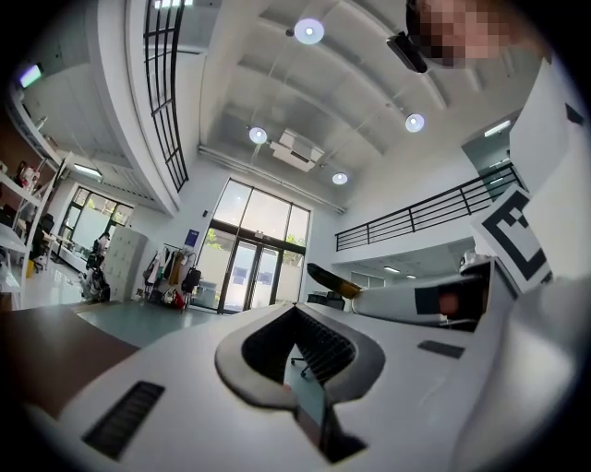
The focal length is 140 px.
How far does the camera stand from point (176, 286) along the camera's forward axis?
2.66 meters

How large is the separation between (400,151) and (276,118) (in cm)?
433.1

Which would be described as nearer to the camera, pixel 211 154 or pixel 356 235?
pixel 211 154

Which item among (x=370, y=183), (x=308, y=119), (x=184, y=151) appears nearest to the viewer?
(x=184, y=151)

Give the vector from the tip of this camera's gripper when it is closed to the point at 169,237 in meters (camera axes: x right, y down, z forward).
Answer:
(-3.320, -0.010, 2.901)

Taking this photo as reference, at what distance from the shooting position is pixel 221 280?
3711mm

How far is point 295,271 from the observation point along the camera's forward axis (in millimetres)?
4920

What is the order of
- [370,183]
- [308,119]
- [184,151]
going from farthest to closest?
[370,183], [308,119], [184,151]

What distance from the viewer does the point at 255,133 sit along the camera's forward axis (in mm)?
3252

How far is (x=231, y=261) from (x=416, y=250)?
5146mm

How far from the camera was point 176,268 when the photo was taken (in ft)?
8.87

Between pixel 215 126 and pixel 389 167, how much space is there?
6106 millimetres

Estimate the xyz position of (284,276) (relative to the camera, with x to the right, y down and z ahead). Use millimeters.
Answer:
(-293, 1401, 4703)

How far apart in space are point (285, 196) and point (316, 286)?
355.1 cm

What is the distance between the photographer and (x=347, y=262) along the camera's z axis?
4.85 m

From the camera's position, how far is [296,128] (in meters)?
3.96

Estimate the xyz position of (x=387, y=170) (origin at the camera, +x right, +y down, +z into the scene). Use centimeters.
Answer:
(335.5, -235.4, 415.9)

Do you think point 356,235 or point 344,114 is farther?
point 356,235

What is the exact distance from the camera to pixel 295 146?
3574 millimetres

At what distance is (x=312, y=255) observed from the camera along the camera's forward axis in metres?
5.10

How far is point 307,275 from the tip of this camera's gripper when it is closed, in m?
4.91

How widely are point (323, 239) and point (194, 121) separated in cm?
576.1

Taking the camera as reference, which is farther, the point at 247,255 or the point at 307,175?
the point at 307,175

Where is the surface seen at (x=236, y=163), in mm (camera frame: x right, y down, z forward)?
(-1844, -2366, 4082)

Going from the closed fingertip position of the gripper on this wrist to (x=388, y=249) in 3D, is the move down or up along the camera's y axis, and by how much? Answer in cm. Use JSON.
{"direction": "down", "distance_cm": 33.7}

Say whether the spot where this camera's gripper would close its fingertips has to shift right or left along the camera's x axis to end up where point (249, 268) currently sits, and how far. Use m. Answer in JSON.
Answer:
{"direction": "left", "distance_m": 1.377}

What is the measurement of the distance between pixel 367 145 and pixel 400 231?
3.19 meters
